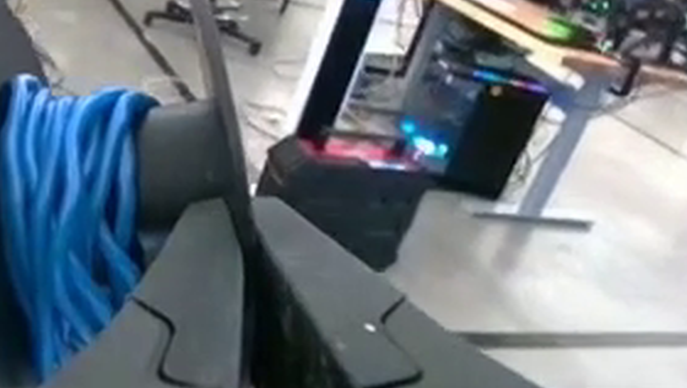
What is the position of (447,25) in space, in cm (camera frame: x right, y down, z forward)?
(44.4, -75.3, 362.4)

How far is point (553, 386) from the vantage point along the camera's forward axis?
2.46 meters

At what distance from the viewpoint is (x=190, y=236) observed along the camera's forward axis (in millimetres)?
86

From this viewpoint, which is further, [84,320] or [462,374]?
[84,320]

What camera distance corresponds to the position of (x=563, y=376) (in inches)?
99.15

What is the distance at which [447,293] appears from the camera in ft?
8.89

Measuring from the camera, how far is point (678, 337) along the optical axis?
9.815 feet

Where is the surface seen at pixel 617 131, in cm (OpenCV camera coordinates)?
(152.5, -38.3, 497.1)

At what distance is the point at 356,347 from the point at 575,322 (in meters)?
2.89

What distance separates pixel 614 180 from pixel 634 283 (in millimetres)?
1052

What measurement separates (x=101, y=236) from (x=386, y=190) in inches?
93.32

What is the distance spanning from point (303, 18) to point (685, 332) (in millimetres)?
2762

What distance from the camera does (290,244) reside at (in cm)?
8.8

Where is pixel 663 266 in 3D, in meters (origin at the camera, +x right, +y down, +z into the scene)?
(1.213, 0.264, 3.487)

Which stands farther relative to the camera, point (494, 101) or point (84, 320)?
point (494, 101)

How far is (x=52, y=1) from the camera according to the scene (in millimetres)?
3833

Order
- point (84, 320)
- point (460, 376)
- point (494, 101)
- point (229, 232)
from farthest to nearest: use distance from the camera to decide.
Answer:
point (494, 101) > point (84, 320) > point (229, 232) > point (460, 376)

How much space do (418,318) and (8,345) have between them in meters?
0.07

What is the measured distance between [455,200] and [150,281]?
3346mm

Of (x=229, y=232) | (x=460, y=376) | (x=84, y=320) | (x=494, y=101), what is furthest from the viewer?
(x=494, y=101)

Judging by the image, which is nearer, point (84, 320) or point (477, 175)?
point (84, 320)

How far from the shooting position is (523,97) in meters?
3.31

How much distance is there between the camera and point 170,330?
0.07m
